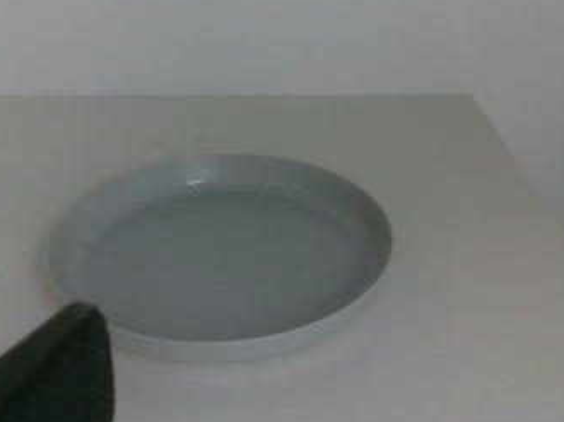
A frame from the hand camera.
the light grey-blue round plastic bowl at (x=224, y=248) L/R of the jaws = left
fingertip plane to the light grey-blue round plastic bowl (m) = 0.293
